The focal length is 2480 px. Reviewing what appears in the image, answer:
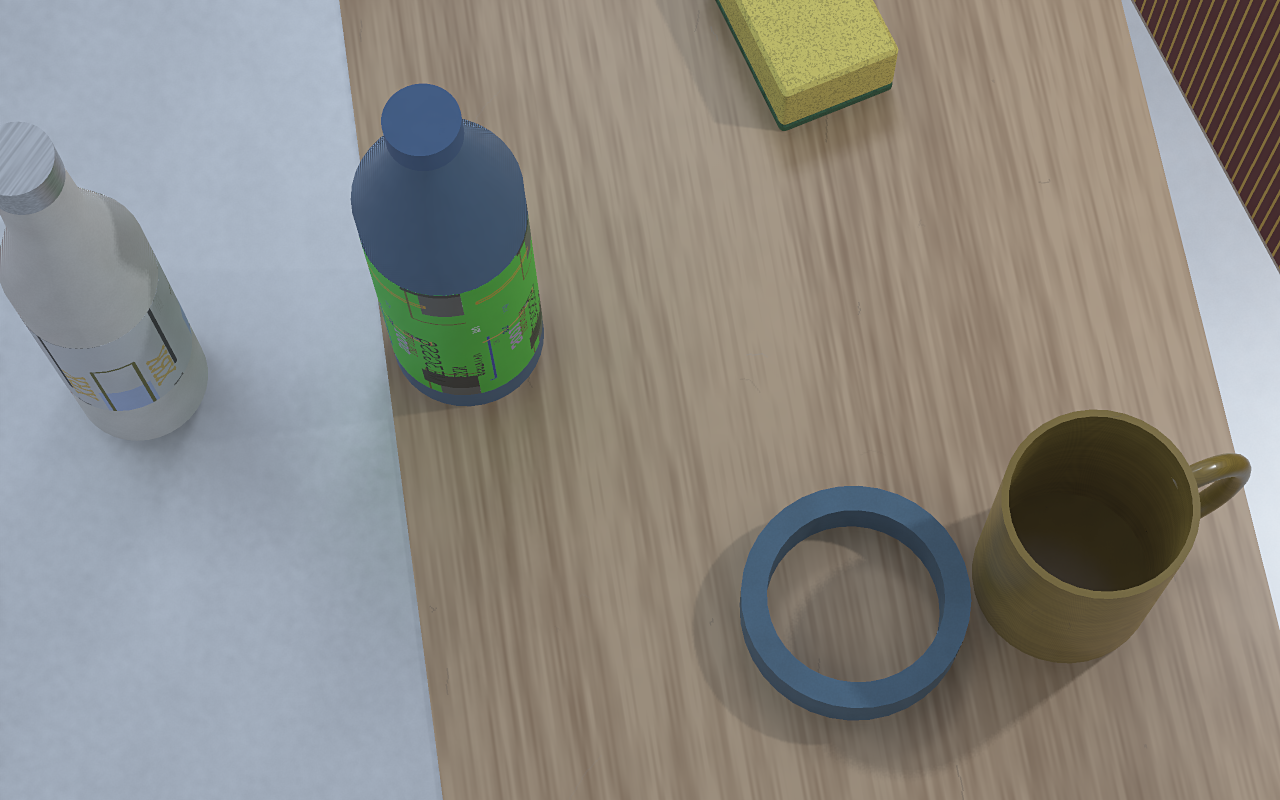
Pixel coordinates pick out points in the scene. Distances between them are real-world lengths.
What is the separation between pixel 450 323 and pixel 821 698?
221 millimetres

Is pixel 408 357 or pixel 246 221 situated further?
pixel 246 221

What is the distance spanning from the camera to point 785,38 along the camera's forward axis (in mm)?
1134

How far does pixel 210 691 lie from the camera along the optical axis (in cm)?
107.6

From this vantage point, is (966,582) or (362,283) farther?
(362,283)

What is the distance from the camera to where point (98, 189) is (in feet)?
3.80

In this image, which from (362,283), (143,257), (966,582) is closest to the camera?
(143,257)

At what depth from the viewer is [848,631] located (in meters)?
1.08

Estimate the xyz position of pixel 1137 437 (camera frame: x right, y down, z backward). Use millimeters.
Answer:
(202, 15, -1007)

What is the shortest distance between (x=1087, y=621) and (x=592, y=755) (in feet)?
0.72

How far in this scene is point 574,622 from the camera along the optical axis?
1.08m

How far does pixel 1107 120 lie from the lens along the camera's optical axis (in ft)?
3.81

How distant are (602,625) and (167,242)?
0.898ft

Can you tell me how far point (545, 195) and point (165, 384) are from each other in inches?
7.87

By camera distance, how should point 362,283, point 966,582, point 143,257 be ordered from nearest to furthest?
point 143,257
point 966,582
point 362,283

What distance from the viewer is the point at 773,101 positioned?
3.769ft

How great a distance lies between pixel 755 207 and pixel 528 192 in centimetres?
10.6

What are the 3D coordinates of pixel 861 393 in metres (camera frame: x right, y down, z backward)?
(0.100, -0.003, -1.115)

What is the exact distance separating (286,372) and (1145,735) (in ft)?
1.35

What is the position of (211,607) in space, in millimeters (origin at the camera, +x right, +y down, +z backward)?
(-188, 91, -1088)

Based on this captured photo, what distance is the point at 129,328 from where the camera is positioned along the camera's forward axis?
3.306ft

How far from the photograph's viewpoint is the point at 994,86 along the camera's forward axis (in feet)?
3.83
